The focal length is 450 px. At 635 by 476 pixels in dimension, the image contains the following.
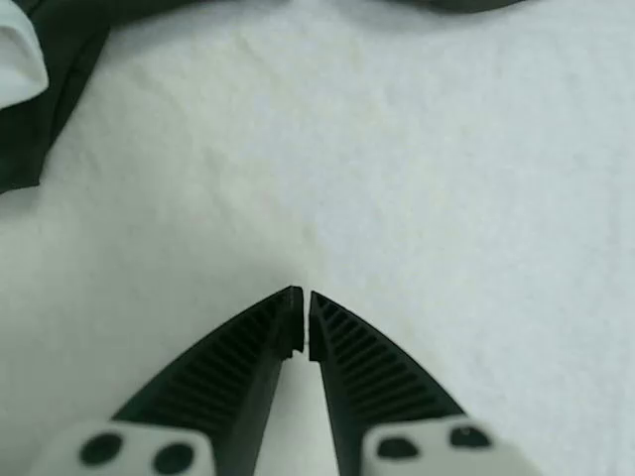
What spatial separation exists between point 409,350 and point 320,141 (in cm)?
7.2

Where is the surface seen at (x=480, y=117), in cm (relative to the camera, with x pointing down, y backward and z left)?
(-3.9, -14.6, -5.0)

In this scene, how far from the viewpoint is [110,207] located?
0.143 meters

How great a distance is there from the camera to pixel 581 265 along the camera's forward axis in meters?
0.140

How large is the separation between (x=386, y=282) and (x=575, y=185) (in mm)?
68

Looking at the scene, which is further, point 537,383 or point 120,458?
point 537,383

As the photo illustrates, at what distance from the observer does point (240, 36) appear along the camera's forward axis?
149 millimetres

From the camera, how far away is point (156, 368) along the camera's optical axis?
5.39 inches

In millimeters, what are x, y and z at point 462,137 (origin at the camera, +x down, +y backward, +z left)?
(-33, -145, -44)

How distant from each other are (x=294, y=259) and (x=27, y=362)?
0.285 ft

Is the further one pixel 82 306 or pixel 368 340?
pixel 82 306

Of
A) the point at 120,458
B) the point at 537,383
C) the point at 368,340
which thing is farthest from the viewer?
the point at 537,383

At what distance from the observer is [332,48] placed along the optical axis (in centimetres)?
14.8

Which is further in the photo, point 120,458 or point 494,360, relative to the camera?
point 494,360

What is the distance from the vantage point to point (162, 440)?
7.2 cm

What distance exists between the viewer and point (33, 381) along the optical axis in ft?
0.445

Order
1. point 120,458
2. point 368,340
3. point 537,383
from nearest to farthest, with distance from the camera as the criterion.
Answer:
point 120,458 → point 368,340 → point 537,383

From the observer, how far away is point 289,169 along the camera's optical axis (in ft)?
0.471

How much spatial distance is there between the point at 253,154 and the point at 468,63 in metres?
0.077

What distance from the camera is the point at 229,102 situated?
0.478 ft

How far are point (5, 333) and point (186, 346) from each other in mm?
56

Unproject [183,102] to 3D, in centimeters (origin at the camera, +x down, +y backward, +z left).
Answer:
(-4.4, -14.6, 4.7)

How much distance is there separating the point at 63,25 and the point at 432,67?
116 millimetres
